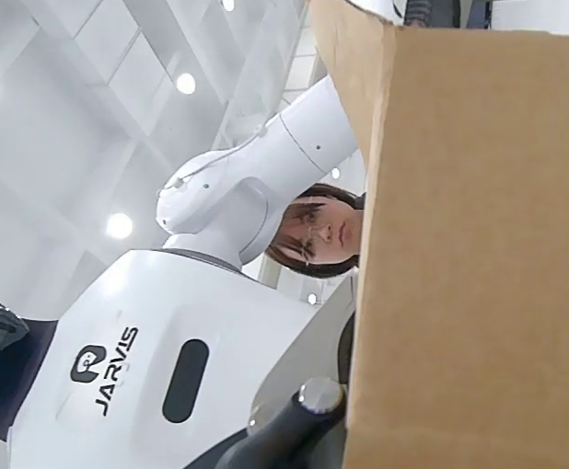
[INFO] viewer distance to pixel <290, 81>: 612 centimetres
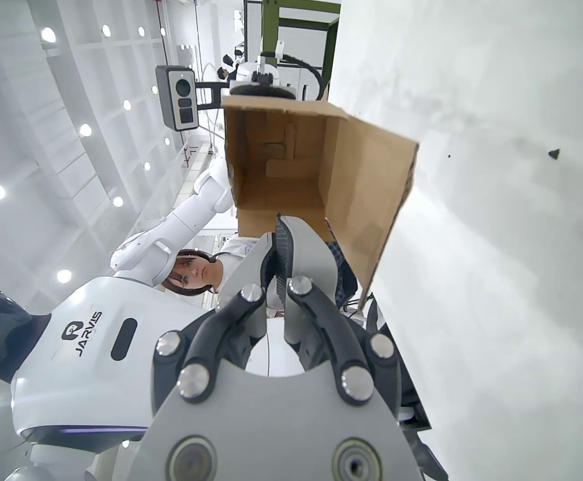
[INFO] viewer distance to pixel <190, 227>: 57 centimetres
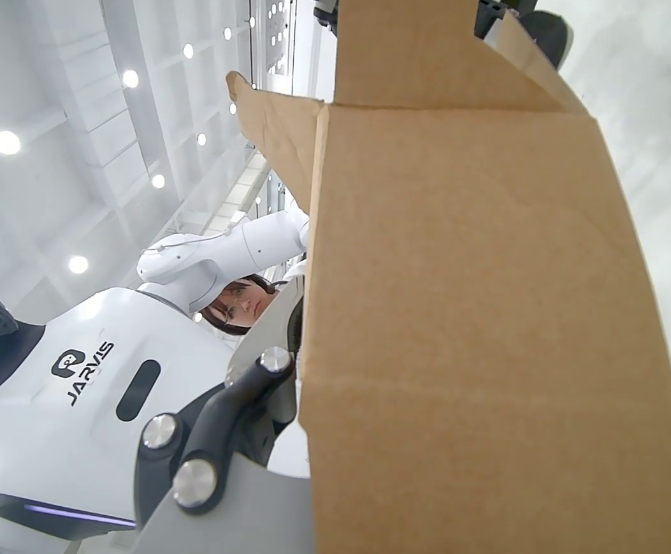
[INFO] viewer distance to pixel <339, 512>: 5 centimetres
